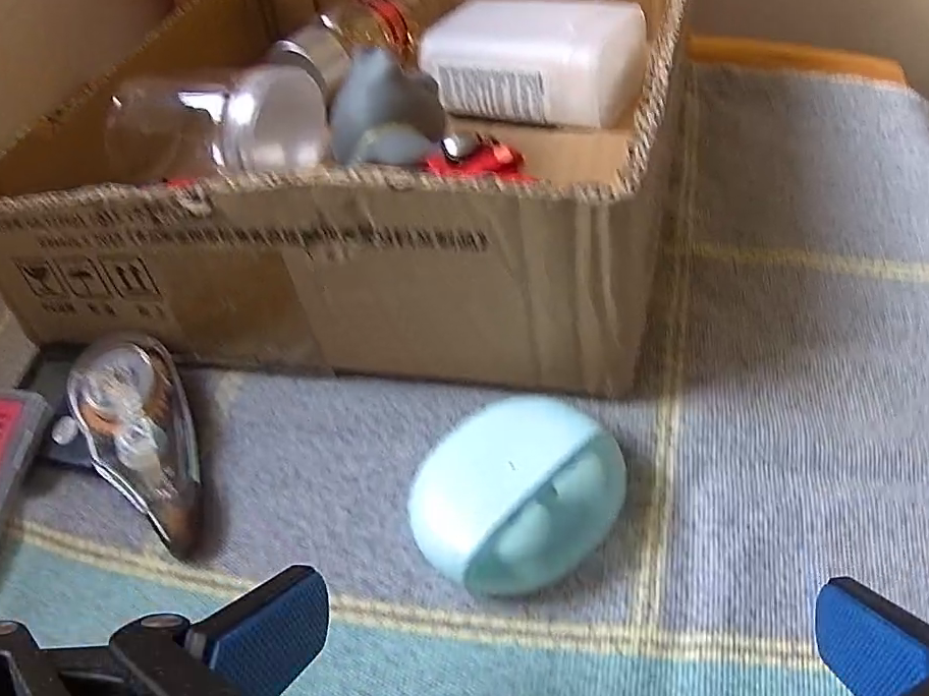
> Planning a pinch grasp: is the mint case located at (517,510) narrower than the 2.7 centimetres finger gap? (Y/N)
N
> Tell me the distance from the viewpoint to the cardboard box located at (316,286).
20.9 centimetres
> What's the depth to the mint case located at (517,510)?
18.5 centimetres
